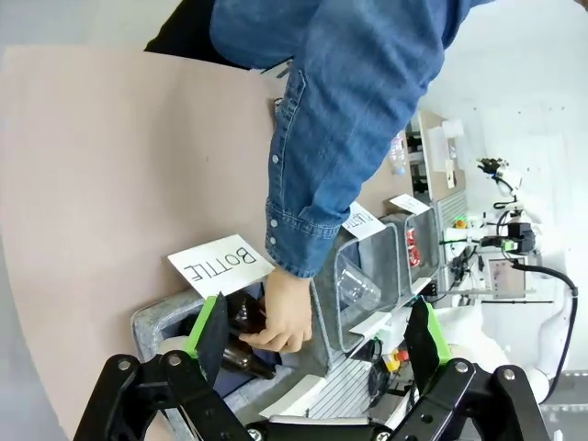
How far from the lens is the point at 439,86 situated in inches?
129.54

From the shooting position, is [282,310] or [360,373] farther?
[360,373]

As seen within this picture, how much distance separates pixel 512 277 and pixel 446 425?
10.501ft

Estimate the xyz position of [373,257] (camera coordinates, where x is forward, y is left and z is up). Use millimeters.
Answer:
(844, -204, -82)

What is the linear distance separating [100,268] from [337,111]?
13.37 inches

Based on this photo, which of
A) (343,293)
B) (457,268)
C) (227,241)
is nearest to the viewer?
(227,241)

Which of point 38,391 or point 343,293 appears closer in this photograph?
point 38,391

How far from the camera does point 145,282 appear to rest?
16.65 inches

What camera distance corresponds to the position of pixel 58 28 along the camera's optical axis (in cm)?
89.6

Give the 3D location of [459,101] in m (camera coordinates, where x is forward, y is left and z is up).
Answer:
(3.198, -1.823, 1.372)

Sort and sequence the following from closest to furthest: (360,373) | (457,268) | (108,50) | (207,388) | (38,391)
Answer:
(207,388) < (38,391) < (108,50) < (360,373) < (457,268)

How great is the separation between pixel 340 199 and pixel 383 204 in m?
0.66

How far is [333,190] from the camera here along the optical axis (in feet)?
1.13

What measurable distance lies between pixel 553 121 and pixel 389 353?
3.16 m

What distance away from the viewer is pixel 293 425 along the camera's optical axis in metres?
0.08

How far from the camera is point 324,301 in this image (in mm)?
616

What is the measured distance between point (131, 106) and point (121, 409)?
0.44 meters

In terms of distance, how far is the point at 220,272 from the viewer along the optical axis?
1.488 feet

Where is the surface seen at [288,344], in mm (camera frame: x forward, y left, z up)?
(446, 9, -165)

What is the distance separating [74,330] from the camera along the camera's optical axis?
33.8 cm

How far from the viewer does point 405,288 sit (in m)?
0.88

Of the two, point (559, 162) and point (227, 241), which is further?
point (559, 162)

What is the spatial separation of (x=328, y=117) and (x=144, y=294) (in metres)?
0.33
